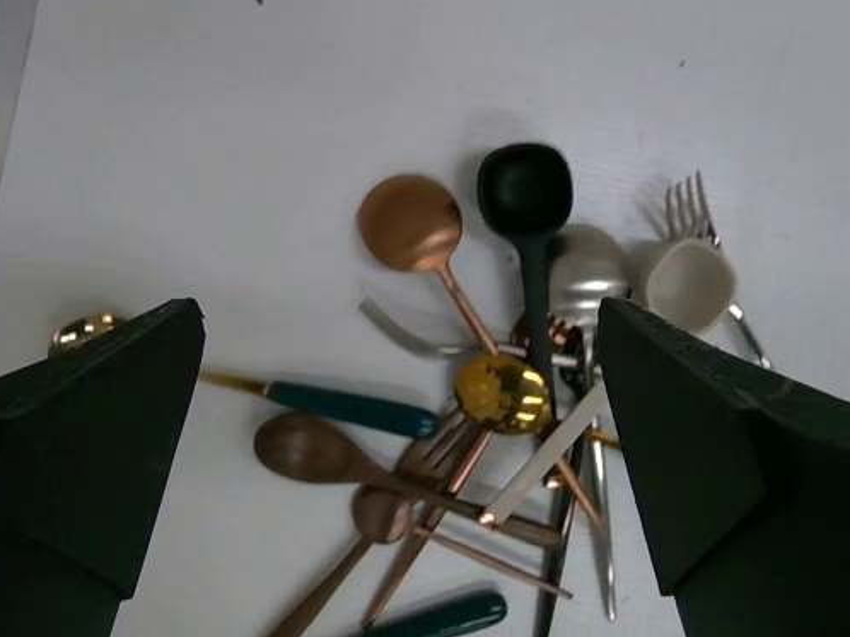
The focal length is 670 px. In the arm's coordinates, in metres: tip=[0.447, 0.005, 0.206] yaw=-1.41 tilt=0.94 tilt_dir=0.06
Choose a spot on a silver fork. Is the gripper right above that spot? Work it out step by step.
Silver fork: at (686, 205)
Spot straight below the gripper: (358, 288)
Offset right in the image ≈ 0.173 m
Offset up in the image ≈ 0.043 m
Image right, in the arm's axes = (cos(yaw), sin(yaw)) = (cos(-1.41), sin(-1.41)) = (0.160, -0.987)
Image up, in the arm's axes = (-sin(yaw), cos(yaw)) = (0.987, 0.160)
Move = offset right * image right + offset up * image up = 0.173 * (0.160, -0.987) + 0.043 * (0.987, 0.160) = (0.070, -0.164) m
Goal = tip + move = (0.447, 0.005) + (0.070, -0.164) = (0.517, -0.159) m
Distance to move = sqrt(0.070^2 + (-0.164)^2) = 0.178 m
Lined up (within 0.02 m)? 0.178 >= 0.02, so no
